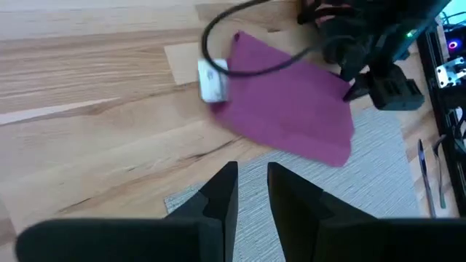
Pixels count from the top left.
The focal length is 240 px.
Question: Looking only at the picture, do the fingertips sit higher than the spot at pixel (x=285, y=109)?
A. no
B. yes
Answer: A.

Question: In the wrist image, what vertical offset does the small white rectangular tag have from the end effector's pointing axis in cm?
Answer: Up: 1.9 cm.

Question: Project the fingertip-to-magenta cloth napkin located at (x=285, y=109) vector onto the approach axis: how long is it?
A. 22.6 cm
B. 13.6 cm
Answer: A.

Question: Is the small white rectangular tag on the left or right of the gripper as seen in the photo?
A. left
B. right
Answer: A.

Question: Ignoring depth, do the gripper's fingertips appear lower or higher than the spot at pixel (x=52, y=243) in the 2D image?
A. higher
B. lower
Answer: A.

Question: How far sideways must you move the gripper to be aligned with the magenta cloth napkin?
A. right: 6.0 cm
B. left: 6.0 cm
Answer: A.

